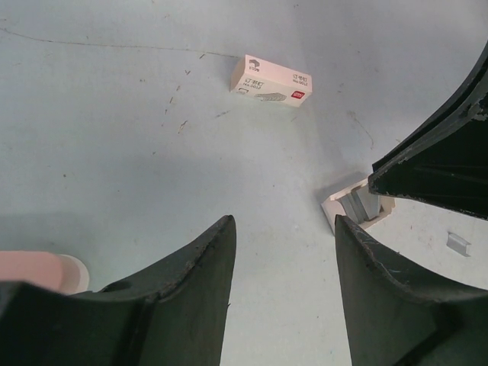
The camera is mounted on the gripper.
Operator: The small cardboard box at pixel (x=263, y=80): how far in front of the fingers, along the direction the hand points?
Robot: 120 millimeters
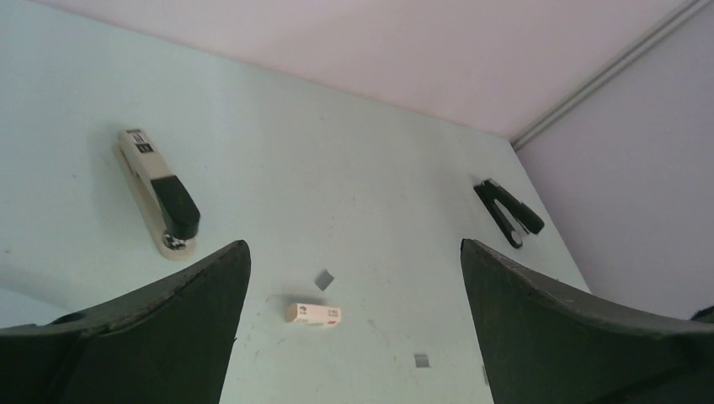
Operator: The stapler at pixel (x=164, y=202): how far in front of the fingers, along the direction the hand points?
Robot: 139 millimeters
